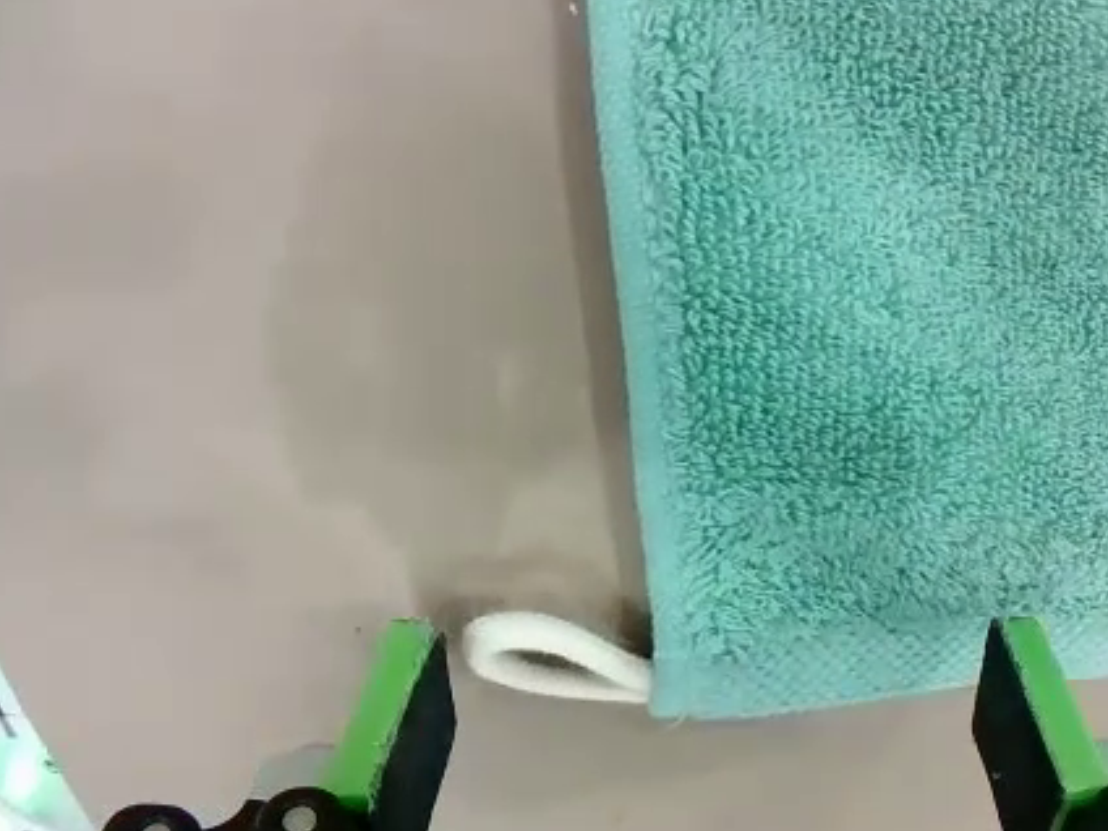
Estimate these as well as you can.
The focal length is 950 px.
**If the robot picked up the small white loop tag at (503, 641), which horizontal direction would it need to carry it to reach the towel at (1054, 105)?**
Right.

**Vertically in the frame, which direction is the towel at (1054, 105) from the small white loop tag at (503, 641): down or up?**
Up.

